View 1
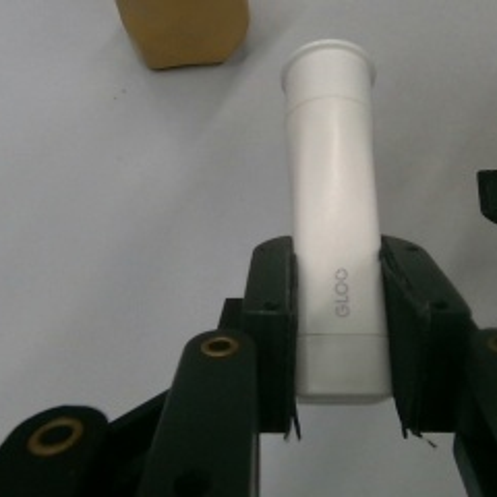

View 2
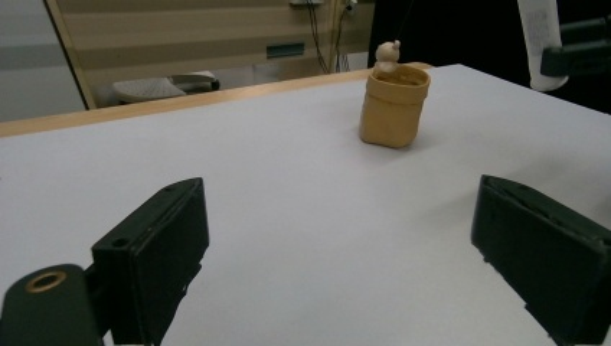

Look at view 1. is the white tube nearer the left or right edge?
right
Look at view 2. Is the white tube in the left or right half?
right
